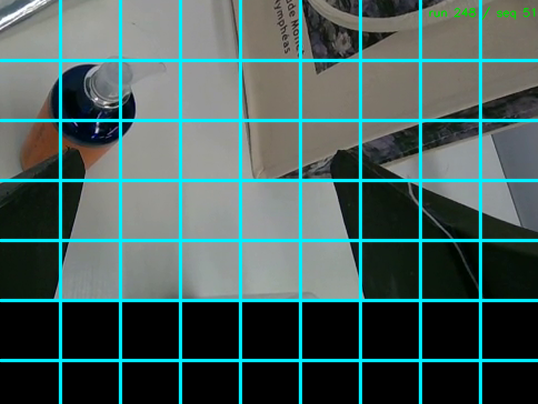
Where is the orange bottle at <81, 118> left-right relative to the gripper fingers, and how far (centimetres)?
Best guess: 8.1 cm left.
